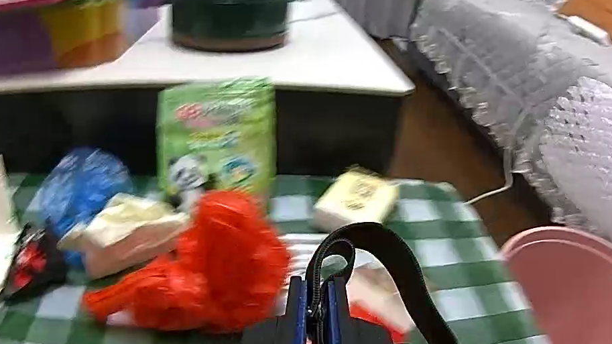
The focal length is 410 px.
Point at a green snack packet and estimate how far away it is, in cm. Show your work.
Position in the image: (216, 131)
Opposite edges: (157, 147), (274, 143)
Size in pixels = √((274 − 157)² + (147 − 143)²) = 117 px
Real size ≈ 10.1 cm
Depth = focal length × real size ÷ size in pixels = 410 × 10.1 ÷ 117 = 35.4 cm
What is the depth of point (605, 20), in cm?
111.3
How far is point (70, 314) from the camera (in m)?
0.242
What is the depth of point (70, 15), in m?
0.318
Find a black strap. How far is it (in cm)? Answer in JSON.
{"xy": [379, 240], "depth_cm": 12.5}
